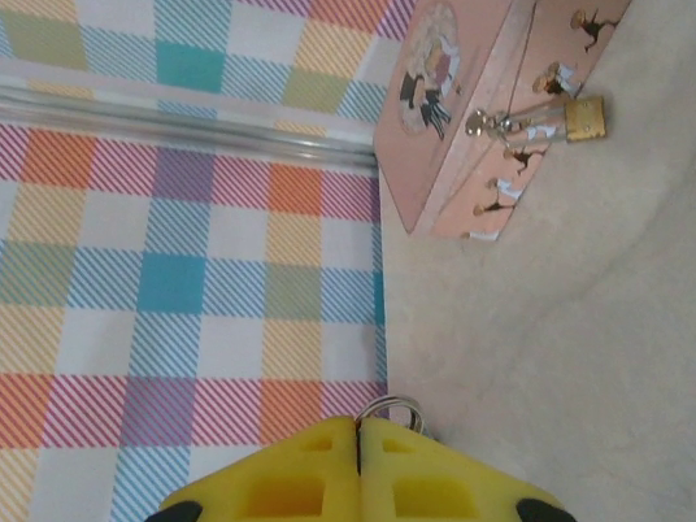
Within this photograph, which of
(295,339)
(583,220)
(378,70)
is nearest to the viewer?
(583,220)

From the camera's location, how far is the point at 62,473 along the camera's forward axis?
2.008 ft

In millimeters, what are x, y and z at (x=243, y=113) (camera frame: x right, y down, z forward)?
(-162, -228, 786)

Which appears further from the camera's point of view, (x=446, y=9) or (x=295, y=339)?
(x=295, y=339)

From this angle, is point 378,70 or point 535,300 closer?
point 535,300

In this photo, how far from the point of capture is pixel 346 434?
83 millimetres

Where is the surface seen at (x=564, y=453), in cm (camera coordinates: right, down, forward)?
(15.7, 14.0, 36.9)

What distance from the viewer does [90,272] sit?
69.8cm

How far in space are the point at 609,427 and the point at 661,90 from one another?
8.61 inches

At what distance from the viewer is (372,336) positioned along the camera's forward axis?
79.1cm

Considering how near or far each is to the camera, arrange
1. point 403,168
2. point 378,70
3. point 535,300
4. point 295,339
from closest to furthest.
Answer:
point 535,300, point 403,168, point 378,70, point 295,339

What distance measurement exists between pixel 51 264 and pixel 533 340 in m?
0.62

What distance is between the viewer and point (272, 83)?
72.2 cm

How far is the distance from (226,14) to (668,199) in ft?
1.71

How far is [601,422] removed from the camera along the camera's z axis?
339 mm

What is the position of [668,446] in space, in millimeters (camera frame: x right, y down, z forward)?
(185, 107, 292)

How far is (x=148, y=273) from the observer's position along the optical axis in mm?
722

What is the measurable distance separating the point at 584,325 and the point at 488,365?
0.417 feet

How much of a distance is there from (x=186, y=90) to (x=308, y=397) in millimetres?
476

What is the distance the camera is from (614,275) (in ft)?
1.11

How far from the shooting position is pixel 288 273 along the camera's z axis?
0.79 meters

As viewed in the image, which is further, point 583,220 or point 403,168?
point 403,168

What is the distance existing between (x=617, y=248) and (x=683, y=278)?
5.3 centimetres
